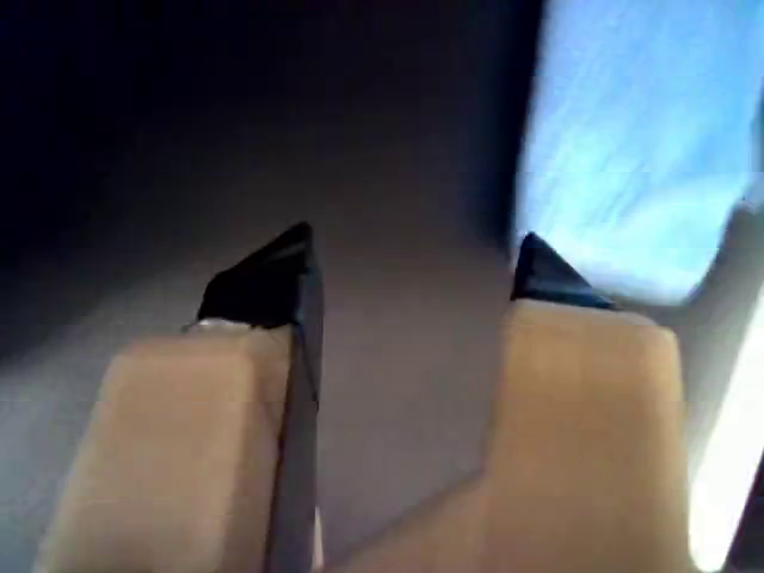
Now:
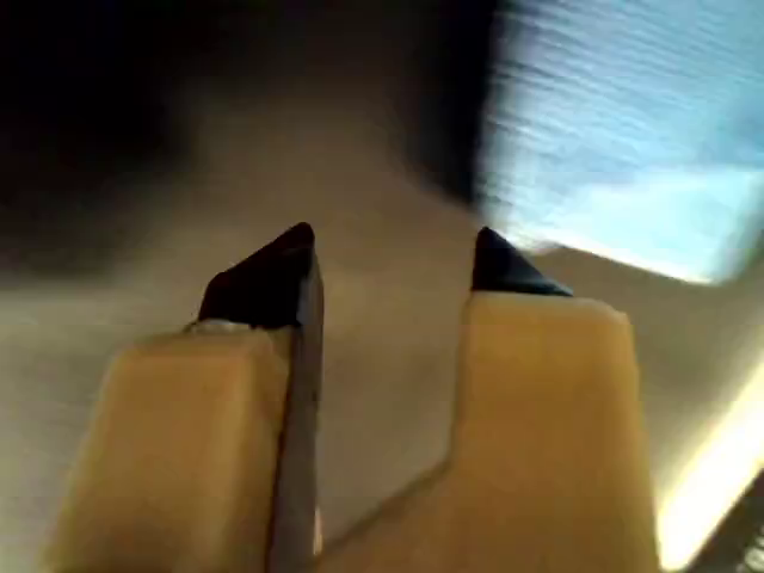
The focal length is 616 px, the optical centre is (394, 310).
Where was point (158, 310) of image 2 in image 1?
out of view
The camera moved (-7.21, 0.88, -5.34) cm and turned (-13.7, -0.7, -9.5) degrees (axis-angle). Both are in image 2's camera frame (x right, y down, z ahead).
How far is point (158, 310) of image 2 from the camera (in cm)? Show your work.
Match in image 1: out of view, so can't triangulate
Depth ≈ 19.9 cm
